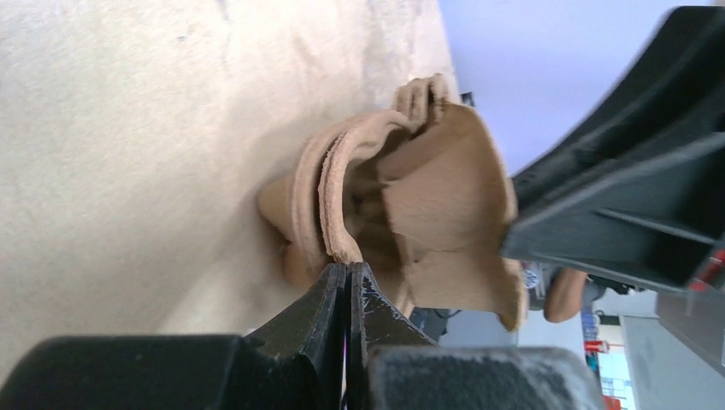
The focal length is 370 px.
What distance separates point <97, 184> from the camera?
12.6 cm

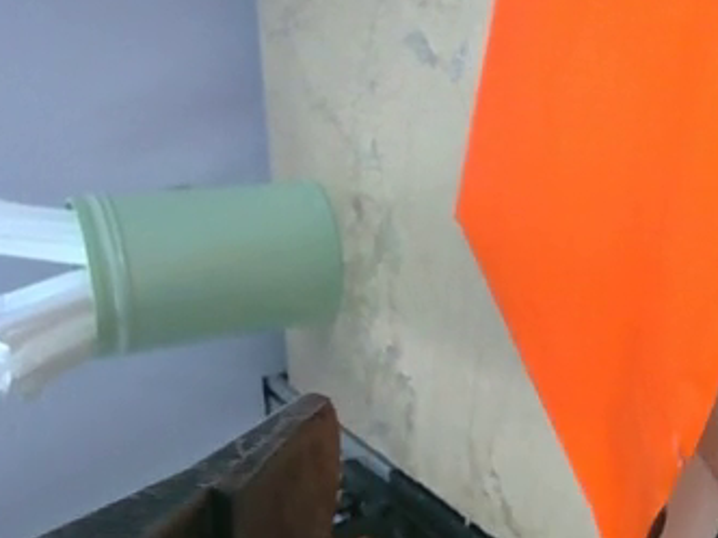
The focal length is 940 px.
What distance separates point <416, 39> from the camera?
51.4 cm

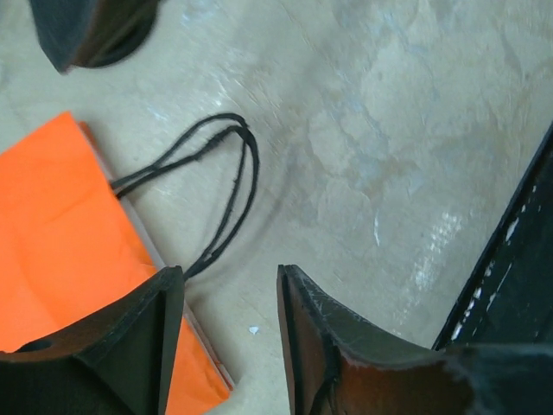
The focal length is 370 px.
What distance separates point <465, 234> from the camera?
23.7 cm

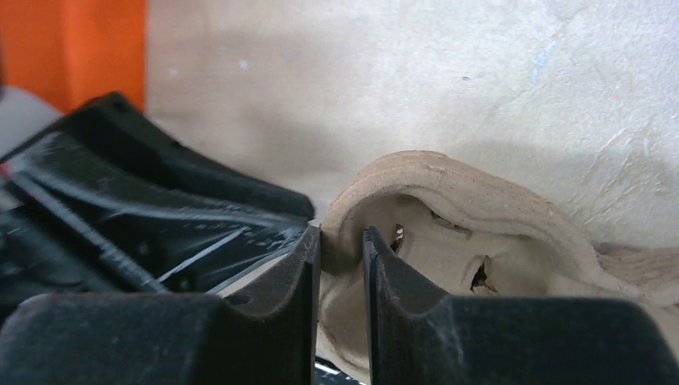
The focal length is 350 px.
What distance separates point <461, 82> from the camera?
19.1 cm

